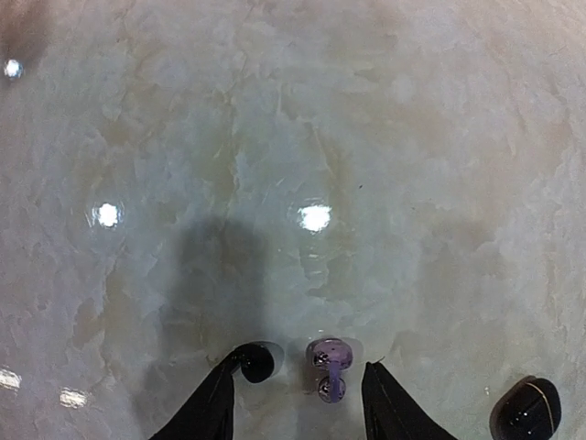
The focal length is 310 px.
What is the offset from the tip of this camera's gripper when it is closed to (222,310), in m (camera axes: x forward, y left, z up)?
(0.039, 0.033, 0.012)

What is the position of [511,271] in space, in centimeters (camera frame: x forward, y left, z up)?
(14.4, -12.1, -3.0)

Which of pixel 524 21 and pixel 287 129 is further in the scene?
pixel 524 21

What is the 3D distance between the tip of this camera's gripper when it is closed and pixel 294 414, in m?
0.06

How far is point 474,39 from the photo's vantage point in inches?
6.09

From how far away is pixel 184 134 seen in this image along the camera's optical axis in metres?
0.14

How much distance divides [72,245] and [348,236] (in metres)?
0.14

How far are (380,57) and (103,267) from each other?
0.580 ft

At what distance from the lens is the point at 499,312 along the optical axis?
0.465ft

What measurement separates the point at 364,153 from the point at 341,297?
0.07m

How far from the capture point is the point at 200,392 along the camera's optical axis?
0.07 m

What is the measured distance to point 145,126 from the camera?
0.14 metres

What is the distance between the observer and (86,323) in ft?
0.41

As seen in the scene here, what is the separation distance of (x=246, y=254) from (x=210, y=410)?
0.07 m

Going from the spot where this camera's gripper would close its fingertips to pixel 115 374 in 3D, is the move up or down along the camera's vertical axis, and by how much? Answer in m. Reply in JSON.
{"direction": "down", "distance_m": 0.025}

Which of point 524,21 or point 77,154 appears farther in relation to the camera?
point 524,21

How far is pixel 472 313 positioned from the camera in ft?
0.46

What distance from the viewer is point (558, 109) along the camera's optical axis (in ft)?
0.52

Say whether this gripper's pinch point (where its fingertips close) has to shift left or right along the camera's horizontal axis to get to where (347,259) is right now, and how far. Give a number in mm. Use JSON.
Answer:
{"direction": "right", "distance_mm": 23}

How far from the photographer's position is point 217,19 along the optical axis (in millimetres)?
143

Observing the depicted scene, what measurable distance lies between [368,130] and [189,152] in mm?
85

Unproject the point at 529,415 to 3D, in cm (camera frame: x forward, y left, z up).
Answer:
(11.9, -13.5, -11.3)

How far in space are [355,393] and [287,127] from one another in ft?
0.43

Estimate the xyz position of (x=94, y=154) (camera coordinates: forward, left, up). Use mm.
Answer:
(133, 100, 32)
